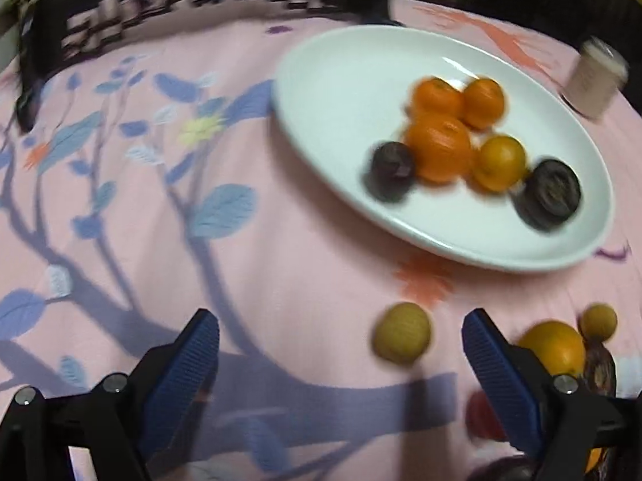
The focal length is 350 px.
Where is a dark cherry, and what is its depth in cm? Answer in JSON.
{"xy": [392, 163], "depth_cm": 17.5}
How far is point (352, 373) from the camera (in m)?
0.139
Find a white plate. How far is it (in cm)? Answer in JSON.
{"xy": [340, 83], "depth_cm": 25.3}
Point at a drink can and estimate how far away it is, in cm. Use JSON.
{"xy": [595, 77], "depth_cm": 30.0}
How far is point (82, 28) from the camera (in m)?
0.230
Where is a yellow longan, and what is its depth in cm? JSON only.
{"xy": [401, 333], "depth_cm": 13.6}
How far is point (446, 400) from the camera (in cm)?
13.6
